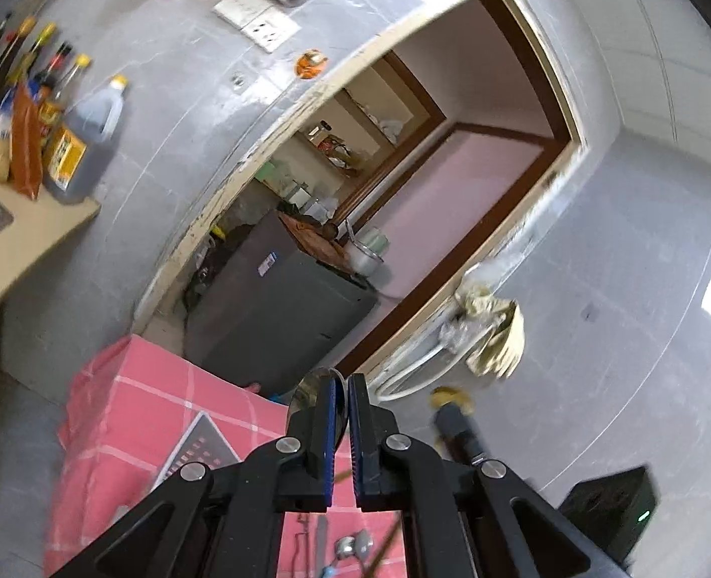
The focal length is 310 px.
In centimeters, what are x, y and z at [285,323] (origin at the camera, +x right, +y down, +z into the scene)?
(-29.0, 14.3, 125.1)

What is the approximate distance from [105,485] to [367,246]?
1505mm

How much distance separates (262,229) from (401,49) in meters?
1.480

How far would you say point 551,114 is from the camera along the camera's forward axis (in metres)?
0.879

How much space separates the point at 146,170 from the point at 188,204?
123mm

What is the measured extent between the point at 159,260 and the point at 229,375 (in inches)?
32.51

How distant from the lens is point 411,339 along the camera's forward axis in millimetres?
991

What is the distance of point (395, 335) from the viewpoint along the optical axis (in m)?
1.033

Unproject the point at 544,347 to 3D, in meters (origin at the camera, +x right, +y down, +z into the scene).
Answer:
(0.569, 0.167, 0.791)

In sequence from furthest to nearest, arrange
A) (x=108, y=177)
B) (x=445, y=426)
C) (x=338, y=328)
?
(x=338, y=328), (x=108, y=177), (x=445, y=426)

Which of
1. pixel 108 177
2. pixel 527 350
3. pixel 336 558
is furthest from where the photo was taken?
pixel 527 350

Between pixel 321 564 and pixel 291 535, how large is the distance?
0.060 metres

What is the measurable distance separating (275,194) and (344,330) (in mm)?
984

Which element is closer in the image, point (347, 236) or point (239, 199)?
point (347, 236)

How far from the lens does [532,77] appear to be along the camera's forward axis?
788mm

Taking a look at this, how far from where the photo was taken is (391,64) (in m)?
1.593

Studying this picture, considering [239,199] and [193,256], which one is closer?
[193,256]

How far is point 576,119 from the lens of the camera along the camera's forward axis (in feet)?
2.633

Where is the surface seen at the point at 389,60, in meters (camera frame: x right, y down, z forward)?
(0.233, -1.463, 1.573)

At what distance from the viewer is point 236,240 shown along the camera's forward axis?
5.244ft

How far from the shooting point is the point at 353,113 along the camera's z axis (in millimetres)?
1828

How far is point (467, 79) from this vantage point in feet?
5.304

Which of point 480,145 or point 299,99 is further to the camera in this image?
point 480,145
